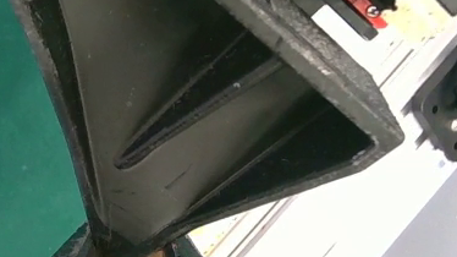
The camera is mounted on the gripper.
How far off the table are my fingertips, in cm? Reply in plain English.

I'd estimate 12.9 cm.

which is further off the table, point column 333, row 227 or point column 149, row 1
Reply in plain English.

It's point column 149, row 1.

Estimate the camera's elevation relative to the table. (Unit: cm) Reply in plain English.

The camera is at 26.3 cm.

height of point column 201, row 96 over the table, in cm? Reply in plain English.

It's 18.4 cm up.

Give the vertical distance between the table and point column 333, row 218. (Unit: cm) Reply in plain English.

It's 0.0 cm up.

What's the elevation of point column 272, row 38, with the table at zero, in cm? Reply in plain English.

Its height is 20.6 cm.

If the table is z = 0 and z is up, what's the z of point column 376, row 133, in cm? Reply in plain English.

It's 20.8 cm up.

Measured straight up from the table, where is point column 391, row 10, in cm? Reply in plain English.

Its height is 20.5 cm.

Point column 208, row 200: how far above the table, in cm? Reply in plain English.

Its height is 17.1 cm.

